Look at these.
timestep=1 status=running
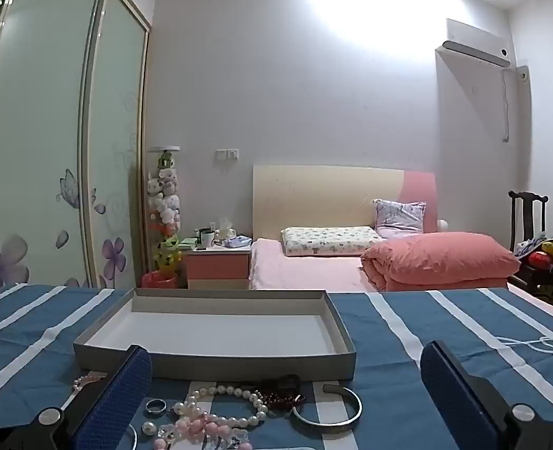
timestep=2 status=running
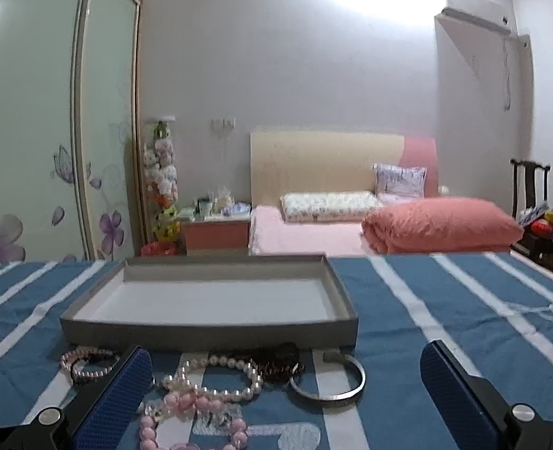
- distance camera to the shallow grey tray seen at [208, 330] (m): 0.3
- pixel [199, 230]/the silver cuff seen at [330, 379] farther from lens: pixel [199, 230]
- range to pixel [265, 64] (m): 2.2
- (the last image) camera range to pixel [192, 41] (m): 2.1
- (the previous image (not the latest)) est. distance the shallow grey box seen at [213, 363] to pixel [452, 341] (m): 0.3
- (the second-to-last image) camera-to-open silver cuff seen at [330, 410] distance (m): 0.3
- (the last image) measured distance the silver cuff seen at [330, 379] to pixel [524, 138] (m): 3.3
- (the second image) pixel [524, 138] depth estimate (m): 2.3
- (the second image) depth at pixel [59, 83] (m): 1.2
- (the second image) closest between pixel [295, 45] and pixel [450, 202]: pixel [450, 202]
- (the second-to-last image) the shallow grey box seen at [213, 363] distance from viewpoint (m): 0.3
